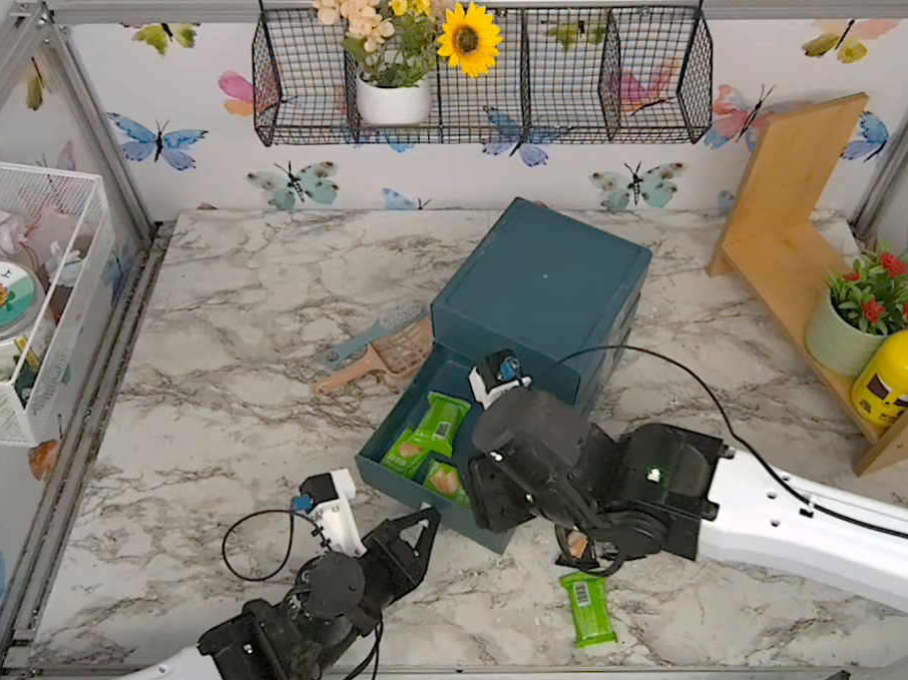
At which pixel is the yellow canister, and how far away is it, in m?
(898, 369), 0.854 m
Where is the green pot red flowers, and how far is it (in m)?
(862, 304), 0.879 m
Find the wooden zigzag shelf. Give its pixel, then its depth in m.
(778, 263), 1.080 m
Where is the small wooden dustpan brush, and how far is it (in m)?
(399, 347), 1.079 m
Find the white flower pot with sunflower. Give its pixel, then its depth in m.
(396, 42), 0.881 m
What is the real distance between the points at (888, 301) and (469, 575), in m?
0.584
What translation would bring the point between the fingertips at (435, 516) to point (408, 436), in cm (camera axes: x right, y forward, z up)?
-3.4, 6.7, 7.4
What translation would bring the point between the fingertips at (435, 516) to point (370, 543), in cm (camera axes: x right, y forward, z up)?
-5.8, -9.3, 0.1
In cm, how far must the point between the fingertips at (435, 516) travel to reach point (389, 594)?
11.3
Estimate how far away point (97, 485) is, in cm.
94.7
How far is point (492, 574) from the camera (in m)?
0.878
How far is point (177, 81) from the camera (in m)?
1.057
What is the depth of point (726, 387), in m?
1.045
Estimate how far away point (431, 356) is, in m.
0.904
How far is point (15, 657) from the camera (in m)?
0.841
